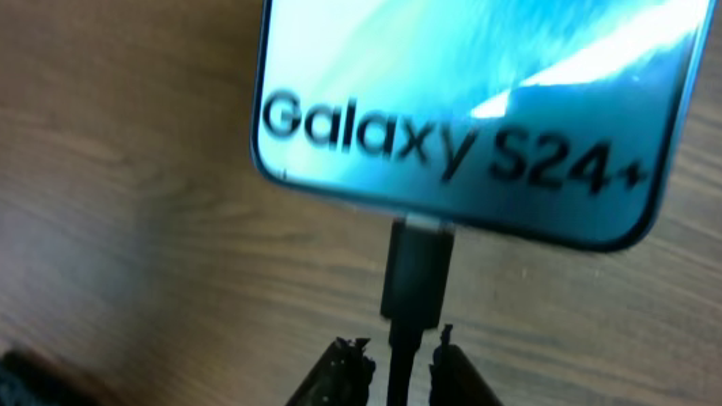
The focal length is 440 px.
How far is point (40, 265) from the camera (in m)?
0.397
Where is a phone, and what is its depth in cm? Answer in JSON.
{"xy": [473, 84], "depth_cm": 7.5}
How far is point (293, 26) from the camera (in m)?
0.081
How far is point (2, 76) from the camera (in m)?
0.413
